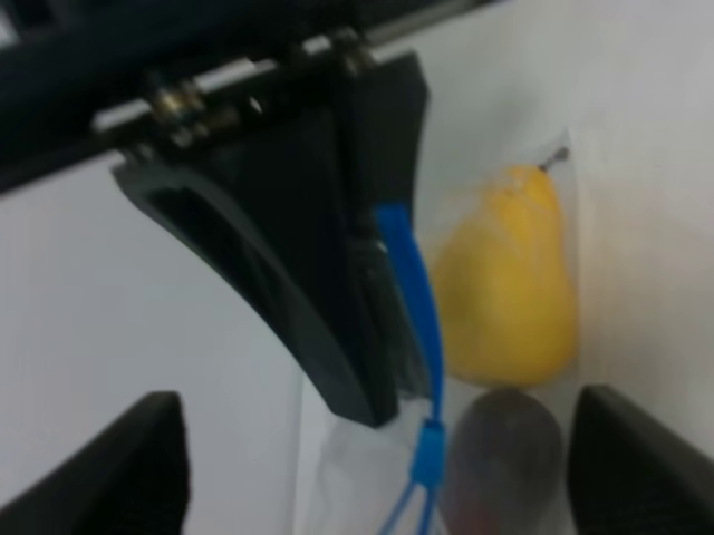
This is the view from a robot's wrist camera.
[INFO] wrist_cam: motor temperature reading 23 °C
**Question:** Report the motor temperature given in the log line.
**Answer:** The motor temperature in the log line is 23 °C.

**Question:** Report the depth value at the yellow pear-shaped fruit at [507, 290]. No need to be exact.
**Answer:** 9 inches

**Question:** Compute the depth of the surface at [588, 202] in camera coordinates. No need to be exact.
**Answer:** 11 inches

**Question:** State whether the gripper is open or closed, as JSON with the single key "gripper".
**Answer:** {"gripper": "open"}

**Question:** If I'm looking through this camera, how far away is the strip at [414, 311]? No need to be exact.
**Answer:** 5 inches

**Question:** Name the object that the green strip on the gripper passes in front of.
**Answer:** The strip is blue, not green; it passes in front of a yellow pear-shaped fruit.

**Question:** Who's closer to the camera, the surface at [115, 323] or the surface at [524, 104]?
**Answer:** the surface at [524, 104]

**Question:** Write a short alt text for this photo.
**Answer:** A blurry wrist-camera view of a dark gripper above a yellow pear-shaped fruit and a dull greyish rounded object.

